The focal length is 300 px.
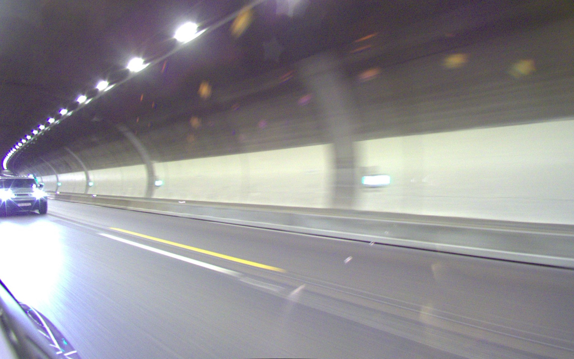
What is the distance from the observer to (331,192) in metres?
14.0

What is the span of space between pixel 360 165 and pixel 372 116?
7.07ft

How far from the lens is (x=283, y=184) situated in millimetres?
16007

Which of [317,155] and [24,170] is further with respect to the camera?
[24,170]

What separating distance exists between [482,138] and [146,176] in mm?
25873

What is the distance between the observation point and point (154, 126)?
852 inches

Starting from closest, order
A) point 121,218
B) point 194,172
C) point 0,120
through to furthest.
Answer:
point 121,218 → point 194,172 → point 0,120

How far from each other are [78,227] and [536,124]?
15.6 m

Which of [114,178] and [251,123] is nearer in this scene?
[251,123]

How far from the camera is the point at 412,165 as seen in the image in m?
11.6

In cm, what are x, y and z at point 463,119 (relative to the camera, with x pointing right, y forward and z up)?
(615, 1014, 194)

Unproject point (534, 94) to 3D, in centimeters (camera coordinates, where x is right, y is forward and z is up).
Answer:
(741, 879, 240)

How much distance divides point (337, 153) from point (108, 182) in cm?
3033

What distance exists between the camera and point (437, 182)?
1102 cm

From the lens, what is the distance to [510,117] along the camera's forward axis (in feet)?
30.7

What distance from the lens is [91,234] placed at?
918cm

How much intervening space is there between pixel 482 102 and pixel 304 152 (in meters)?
7.62

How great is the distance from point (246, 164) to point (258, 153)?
1371 mm

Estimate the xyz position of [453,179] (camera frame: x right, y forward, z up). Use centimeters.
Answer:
(610, 1068, -3)

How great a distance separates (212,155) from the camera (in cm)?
1986

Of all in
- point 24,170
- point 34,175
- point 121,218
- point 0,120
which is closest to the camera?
point 121,218

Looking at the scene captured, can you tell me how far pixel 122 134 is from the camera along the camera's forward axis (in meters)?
25.8

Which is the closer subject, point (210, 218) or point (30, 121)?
point (210, 218)
